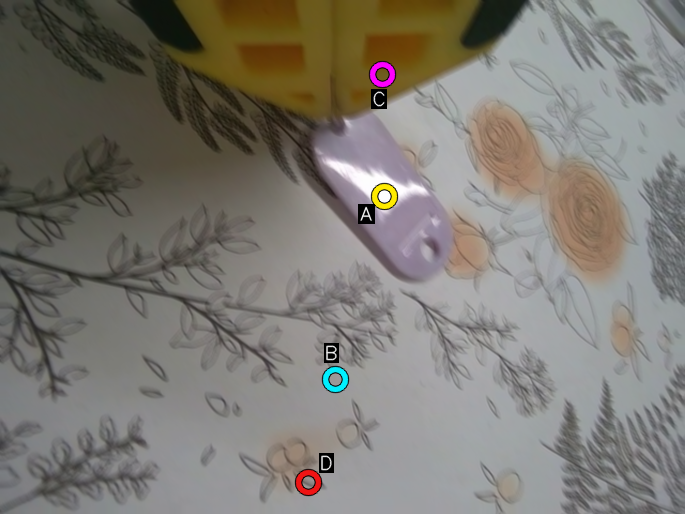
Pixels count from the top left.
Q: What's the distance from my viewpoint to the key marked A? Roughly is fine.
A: 10 cm from the camera.
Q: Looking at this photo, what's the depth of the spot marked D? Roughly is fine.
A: Maybe 9 cm.
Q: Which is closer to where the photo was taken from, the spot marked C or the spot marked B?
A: The spot marked C is closer.
